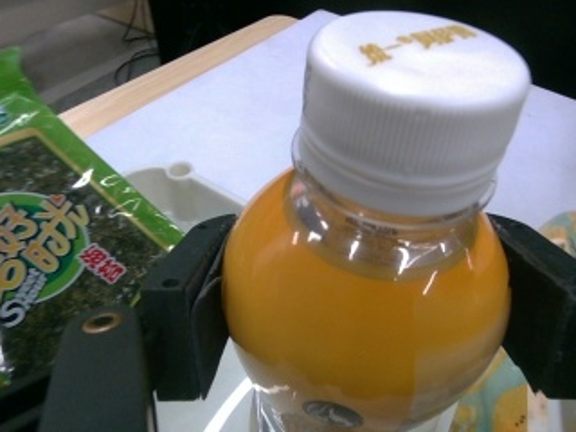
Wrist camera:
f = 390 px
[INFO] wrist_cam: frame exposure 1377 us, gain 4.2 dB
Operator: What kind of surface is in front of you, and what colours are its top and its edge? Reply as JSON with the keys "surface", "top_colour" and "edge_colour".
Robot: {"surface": "table", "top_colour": "white", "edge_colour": "light wood"}
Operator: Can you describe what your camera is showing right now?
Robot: A clear bottle of orange liquid with a white cap is between my dark gripper fingers. To the left is a shiny green and dark packet with Chinese writing on it, and a pale tray sits behind and below the bottle. Past them is a pale tabletop with a wooden edge.
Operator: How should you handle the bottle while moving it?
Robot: Keep it upright with a steady, moderate grip so that it doesn't slip or get crushed.
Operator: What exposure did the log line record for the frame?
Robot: The log line recorded an exposure of 1377 us.
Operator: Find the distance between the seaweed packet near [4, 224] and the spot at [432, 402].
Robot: Roughly 18.7 centimeters.
